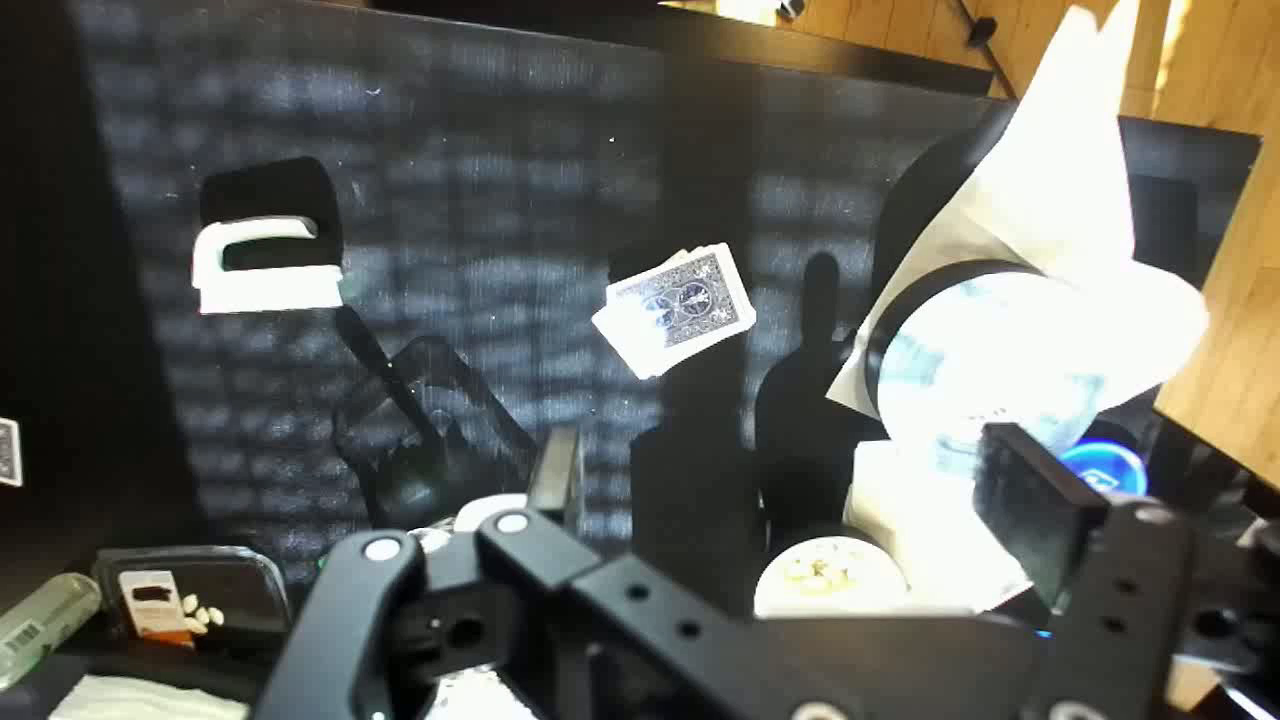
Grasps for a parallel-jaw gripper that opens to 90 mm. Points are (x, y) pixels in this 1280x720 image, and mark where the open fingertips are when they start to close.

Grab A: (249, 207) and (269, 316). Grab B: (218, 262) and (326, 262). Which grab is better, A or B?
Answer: A

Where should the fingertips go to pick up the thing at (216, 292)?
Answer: [[257, 203], [283, 318]]

